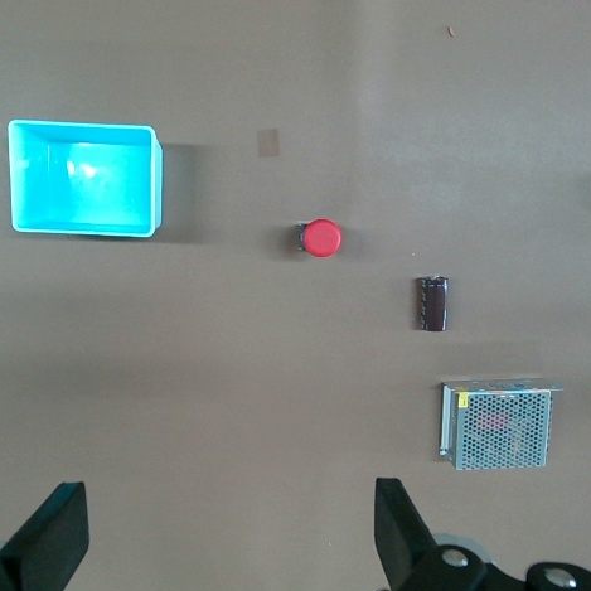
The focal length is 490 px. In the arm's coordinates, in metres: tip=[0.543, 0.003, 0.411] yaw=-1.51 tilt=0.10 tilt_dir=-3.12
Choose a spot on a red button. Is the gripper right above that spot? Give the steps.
Red button: at (320, 233)
Going straight down, the gripper lands at: (257, 294)
Error right in the picture ≈ 0.067 m
Error up in the picture ≈ 0.073 m
Picture right, in the arm's axes = (cos(yaw), sin(yaw)) = (cos(-1.51), sin(-1.51)) = (0.061, -0.998)
Picture up, in the arm's axes = (-sin(yaw), cos(yaw)) = (0.998, 0.061)
Move = error right × picture right + error up × picture up = 0.067 × (0.061, -0.998) + 0.073 × (0.998, 0.061) = (0.077, -0.062) m
New position = tip + move = (0.543, 0.003) + (0.077, -0.062) = (0.620, -0.059) m
Distance to move = √(0.077² + (-0.062)²) = 0.099 m
Lined up (within 0.02 m)? 0.099 ≥ 0.02, so no
